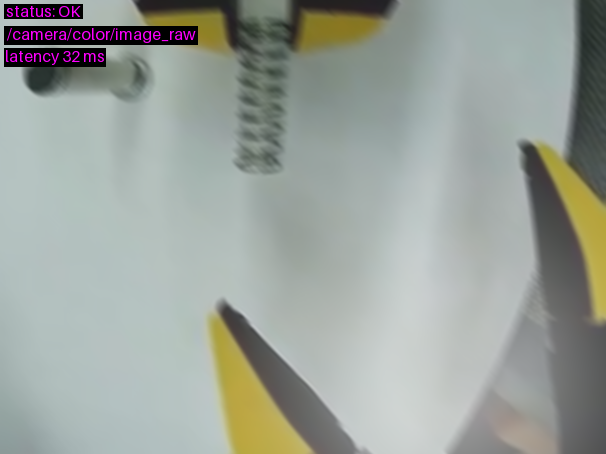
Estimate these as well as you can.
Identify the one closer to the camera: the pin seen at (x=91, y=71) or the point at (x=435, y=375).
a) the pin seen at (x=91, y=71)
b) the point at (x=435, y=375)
a) the pin seen at (x=91, y=71)
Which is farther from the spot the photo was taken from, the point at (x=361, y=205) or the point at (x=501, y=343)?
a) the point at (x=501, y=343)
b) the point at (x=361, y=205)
a) the point at (x=501, y=343)
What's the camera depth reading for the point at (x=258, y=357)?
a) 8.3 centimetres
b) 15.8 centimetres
a) 8.3 centimetres
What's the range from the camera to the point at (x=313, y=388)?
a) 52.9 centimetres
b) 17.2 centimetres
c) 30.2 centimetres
b) 17.2 centimetres
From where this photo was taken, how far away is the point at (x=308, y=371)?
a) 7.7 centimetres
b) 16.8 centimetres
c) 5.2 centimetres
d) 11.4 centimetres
b) 16.8 centimetres
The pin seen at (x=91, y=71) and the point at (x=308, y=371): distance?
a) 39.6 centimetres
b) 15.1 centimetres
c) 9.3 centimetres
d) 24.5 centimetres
b) 15.1 centimetres
